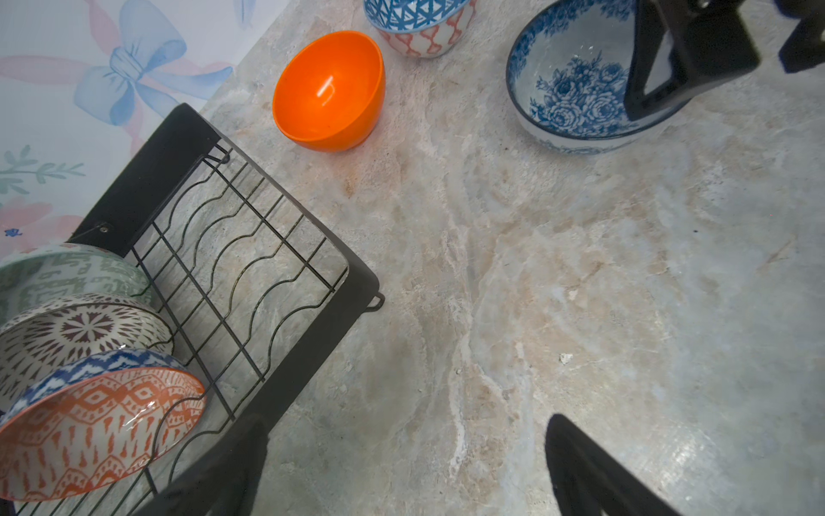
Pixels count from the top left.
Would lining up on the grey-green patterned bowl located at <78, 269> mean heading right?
No.
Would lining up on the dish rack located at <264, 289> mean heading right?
No.
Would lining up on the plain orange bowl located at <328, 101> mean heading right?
No.
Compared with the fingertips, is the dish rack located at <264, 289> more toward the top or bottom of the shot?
Top.
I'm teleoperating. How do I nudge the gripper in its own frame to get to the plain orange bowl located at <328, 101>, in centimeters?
7.5 left / 9.6 up / 27.0 forward
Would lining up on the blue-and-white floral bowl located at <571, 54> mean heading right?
Yes.
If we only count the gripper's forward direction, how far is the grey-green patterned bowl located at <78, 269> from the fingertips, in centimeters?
16.3
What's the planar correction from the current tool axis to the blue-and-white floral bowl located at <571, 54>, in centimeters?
14.0 right / 12.7 up
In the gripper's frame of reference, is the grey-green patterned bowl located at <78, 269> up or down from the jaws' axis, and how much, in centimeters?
2.6 down
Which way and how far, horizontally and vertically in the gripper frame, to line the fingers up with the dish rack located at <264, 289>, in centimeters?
14.0 left / 6.3 down
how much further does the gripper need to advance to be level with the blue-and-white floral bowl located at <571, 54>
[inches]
8.7
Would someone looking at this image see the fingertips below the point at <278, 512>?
No.
